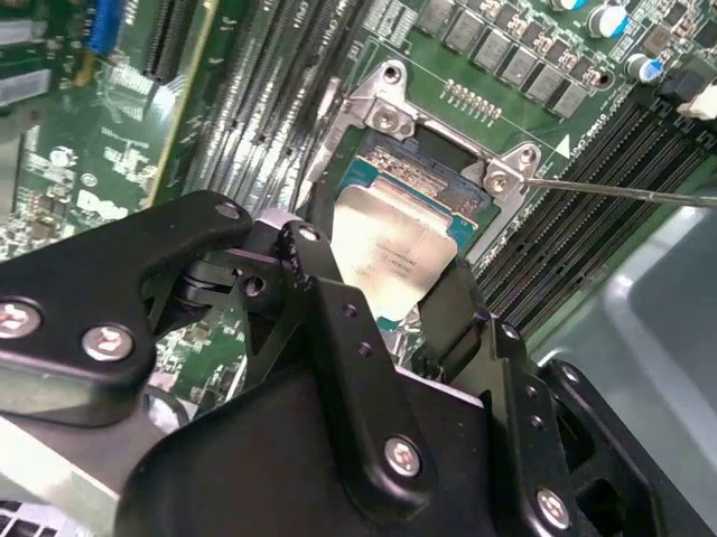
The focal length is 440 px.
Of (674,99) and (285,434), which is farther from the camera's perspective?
(674,99)

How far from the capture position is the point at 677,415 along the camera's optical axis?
0.138 metres

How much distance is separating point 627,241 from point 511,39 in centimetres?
9.2

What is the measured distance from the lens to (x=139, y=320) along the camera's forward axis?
0.066m

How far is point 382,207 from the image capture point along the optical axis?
0.136 metres

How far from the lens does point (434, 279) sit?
148 mm

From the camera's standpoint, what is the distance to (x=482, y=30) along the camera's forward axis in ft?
0.440

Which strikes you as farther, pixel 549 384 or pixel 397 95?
pixel 397 95

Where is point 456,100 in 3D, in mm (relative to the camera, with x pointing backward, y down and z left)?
(-150, -56, -34)

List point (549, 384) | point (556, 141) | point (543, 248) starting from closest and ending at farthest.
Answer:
1. point (549, 384)
2. point (556, 141)
3. point (543, 248)

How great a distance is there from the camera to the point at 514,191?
0.163 meters

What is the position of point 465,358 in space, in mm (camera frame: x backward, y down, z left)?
(-120, 25, -29)

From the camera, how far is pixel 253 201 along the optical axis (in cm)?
17.0

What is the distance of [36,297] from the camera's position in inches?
2.39

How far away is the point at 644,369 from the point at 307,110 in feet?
0.490

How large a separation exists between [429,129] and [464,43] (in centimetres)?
2.9

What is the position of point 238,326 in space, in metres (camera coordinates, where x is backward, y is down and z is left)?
(-0.206, 0.028, 0.055)

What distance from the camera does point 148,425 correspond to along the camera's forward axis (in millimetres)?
62

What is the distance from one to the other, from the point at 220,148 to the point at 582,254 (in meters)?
0.146

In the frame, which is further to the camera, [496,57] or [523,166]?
[523,166]

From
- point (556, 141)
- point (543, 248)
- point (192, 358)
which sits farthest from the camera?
point (192, 358)

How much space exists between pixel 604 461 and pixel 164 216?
0.105m
